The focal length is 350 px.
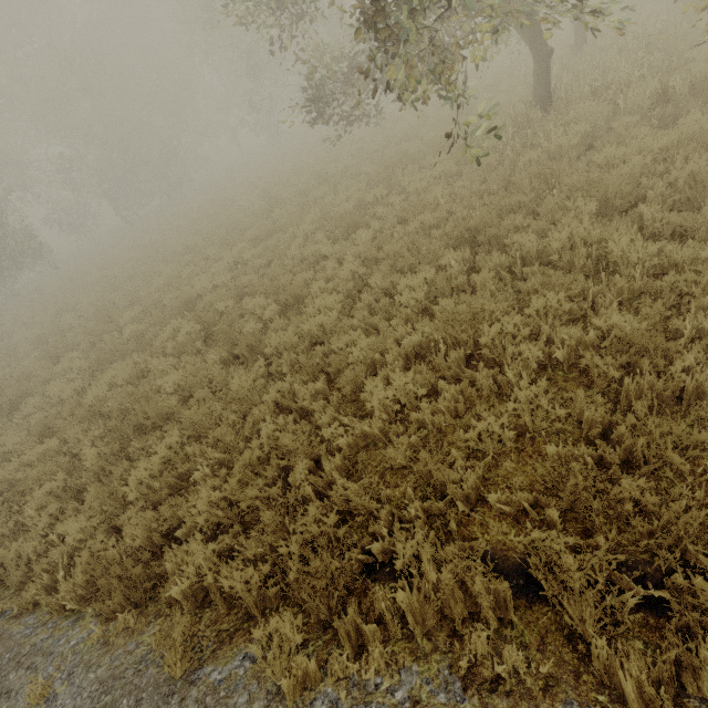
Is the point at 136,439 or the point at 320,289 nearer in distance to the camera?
the point at 136,439

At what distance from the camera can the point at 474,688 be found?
2342 mm

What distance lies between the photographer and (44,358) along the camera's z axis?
37.5 feet

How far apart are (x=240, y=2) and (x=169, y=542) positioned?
34.5 feet

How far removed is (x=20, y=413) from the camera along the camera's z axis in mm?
9070

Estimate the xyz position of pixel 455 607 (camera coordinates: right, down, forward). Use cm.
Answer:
(81, 203, 283)

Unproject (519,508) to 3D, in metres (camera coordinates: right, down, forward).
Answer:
(1.51, 1.41, 3.24)

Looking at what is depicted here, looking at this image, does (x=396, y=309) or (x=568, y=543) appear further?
(x=396, y=309)

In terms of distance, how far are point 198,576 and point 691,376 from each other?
5347mm

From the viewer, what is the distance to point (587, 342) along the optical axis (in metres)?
3.96

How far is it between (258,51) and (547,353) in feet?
79.6

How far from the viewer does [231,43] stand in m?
18.6

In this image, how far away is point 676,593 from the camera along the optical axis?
222cm

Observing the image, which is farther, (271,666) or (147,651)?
(147,651)

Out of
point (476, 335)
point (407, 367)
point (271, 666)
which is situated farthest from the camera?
point (407, 367)

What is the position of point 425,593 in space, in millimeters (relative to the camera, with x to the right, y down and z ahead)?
(579, 1944, 2873)

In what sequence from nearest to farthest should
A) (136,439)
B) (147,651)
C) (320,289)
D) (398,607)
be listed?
(398,607)
(147,651)
(136,439)
(320,289)

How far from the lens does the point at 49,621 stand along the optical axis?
4086 millimetres

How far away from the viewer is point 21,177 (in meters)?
25.3

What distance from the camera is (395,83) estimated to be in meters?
4.94

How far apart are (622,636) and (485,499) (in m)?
1.28
